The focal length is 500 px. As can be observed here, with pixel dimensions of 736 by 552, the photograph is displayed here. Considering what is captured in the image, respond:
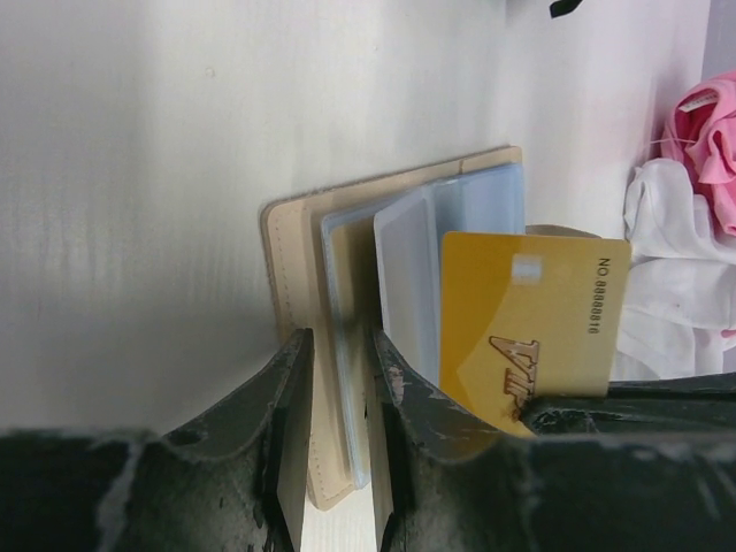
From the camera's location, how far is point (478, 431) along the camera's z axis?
0.08m

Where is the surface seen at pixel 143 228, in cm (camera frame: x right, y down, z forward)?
(-5.2, -1.1, 11.1)

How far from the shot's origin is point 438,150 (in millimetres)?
200

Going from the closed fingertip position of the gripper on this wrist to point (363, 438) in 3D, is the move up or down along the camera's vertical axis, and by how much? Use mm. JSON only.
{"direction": "down", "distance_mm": 37}

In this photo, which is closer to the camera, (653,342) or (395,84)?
(395,84)

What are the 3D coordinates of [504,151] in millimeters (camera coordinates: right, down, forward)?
(65, -60, 239)

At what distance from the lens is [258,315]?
0.14m

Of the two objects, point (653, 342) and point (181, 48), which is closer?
point (181, 48)

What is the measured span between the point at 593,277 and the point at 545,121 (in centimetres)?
15.6

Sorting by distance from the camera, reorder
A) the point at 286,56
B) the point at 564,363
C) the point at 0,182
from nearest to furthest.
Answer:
1. the point at 0,182
2. the point at 286,56
3. the point at 564,363

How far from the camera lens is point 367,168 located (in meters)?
0.17

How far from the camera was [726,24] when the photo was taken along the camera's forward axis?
0.64 metres

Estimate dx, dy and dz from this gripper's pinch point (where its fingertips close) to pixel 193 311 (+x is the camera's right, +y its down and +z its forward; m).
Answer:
(-0.035, -0.010, -0.026)

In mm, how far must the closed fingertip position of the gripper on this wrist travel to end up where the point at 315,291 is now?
16

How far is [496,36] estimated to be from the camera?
22.6 cm

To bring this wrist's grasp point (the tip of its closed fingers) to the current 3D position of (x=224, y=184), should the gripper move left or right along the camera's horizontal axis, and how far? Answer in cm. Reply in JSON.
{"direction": "left", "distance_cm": 2.8}

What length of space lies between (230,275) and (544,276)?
9.2 cm

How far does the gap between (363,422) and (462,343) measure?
0.141ft

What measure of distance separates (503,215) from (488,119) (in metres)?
0.04

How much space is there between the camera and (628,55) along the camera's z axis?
379mm

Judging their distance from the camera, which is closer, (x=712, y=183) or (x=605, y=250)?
(x=605, y=250)

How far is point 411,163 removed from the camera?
7.36 inches

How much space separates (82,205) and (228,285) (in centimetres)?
4.1

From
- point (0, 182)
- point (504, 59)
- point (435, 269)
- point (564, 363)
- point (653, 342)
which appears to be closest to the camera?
point (0, 182)

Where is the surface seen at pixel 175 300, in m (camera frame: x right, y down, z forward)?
(-0.047, 0.006, 0.119)

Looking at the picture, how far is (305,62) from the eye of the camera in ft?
0.47
